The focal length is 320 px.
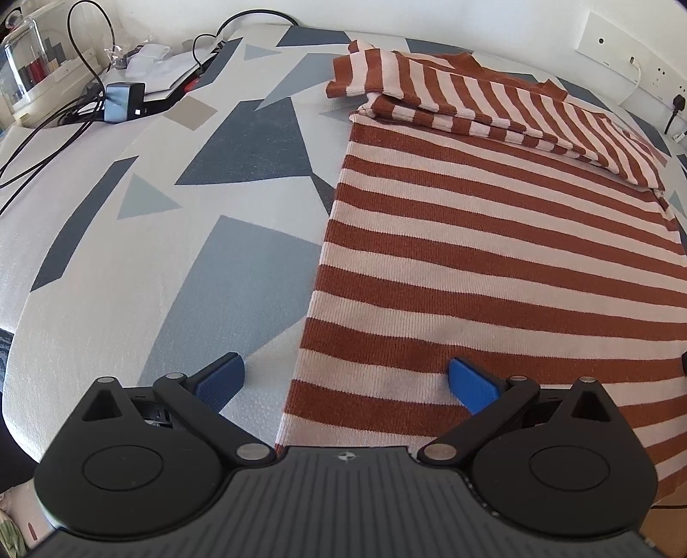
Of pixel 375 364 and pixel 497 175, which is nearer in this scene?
pixel 375 364

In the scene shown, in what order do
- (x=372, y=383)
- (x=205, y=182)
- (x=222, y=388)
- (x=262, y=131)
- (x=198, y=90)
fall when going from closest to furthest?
(x=222, y=388) < (x=372, y=383) < (x=205, y=182) < (x=262, y=131) < (x=198, y=90)

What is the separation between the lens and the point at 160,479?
4.5 centimetres

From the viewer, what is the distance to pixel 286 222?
198 millimetres

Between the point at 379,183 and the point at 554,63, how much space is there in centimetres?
48.8

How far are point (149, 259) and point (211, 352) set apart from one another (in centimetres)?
8.2

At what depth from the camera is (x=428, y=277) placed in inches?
6.90

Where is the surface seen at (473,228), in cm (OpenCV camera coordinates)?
(8.3, -3.5, 19.3)

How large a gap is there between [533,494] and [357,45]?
0.38 m

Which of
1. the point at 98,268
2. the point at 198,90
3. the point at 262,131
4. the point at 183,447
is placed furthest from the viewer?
the point at 198,90

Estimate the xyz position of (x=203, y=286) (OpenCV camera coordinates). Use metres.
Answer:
(-0.084, 0.003, 0.175)

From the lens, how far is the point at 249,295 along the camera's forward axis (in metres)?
0.17

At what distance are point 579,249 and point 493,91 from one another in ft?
0.69

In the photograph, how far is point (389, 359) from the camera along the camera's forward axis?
0.15 metres

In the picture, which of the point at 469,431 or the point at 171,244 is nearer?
the point at 469,431

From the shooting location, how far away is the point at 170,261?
182 mm

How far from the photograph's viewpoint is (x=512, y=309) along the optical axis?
16.6 centimetres

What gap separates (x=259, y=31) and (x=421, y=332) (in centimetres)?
50.5

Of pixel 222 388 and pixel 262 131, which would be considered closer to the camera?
pixel 222 388

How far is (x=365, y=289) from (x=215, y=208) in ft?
0.40

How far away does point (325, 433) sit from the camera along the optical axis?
0.440 ft

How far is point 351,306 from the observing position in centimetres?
16.5

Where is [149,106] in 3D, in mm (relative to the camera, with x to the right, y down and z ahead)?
(-265, -237, 321)
